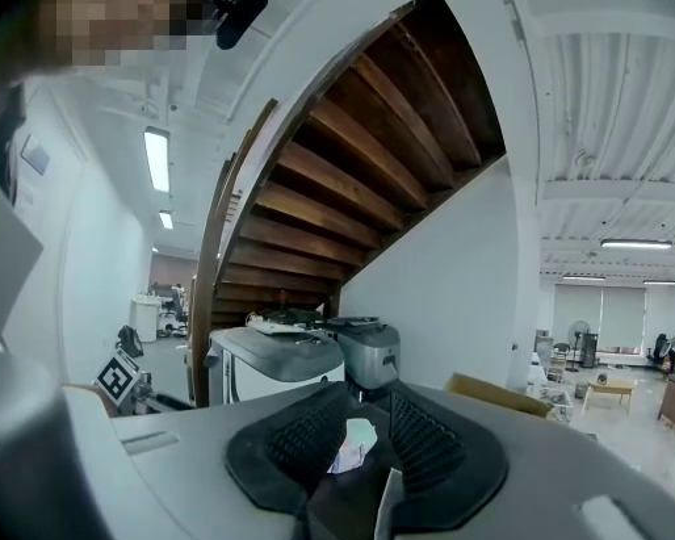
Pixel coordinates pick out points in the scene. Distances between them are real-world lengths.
What distance is there between the spot at (311, 377) and the spot at (273, 137)? -> approximately 45.6 inches
What distance is there between the spot at (384, 355) and the spot at (455, 204)? -> approximately 50.7 inches
What distance is there between the spot at (348, 105) and the spot at (515, 352)? -> approximately 75.3 inches
Measured from the camera, is the spot at (348, 105) farther than the spot at (384, 355)? (Y/N) -> N
Which is the more distant of the spot at (273, 137) and the spot at (311, 377)? -> the spot at (273, 137)
Report the depth value at the spot at (391, 117). -> approximately 34.5 inches
Estimate depth: the spot at (455, 204). -> approximately 54.4 inches
Range to the spot at (515, 352)? -> approximately 40.7 inches
